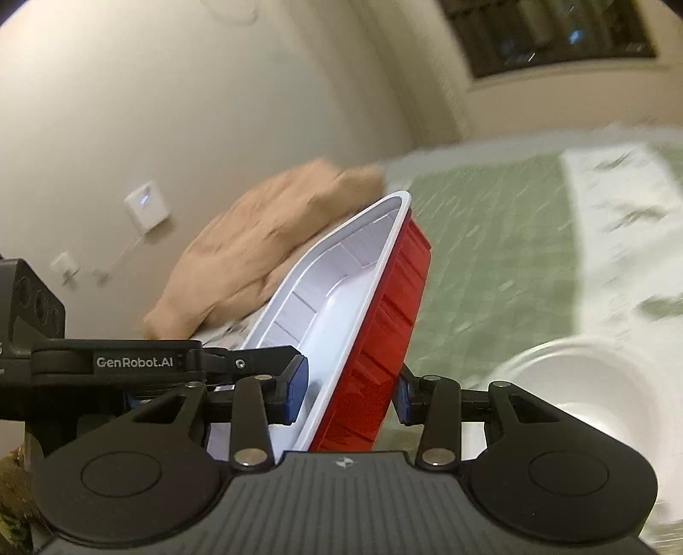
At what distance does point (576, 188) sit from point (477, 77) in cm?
169.8

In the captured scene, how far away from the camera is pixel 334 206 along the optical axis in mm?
862

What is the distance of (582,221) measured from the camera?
48.1 cm

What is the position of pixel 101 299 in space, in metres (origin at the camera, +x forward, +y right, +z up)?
(0.939, -0.906, -0.039)

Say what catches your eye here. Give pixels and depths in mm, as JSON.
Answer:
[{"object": "round white bowl", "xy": [576, 384], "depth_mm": 242}]

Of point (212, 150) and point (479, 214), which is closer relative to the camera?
point (479, 214)

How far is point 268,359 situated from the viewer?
0.160m

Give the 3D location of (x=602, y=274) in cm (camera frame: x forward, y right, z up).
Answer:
(34.3, 36.8, 2.0)

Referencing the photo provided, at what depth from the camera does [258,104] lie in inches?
51.23

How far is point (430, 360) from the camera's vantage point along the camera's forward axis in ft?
1.323

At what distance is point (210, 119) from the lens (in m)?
1.156

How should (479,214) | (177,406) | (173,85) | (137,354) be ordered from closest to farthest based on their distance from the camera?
(177,406)
(137,354)
(479,214)
(173,85)

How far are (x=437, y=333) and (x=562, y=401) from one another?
216mm

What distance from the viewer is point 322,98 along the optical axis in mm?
1563

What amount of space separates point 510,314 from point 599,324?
13.0 centimetres

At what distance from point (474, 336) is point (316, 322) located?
0.925 feet

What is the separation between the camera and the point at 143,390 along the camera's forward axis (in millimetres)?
110

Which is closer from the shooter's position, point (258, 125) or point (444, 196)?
point (444, 196)
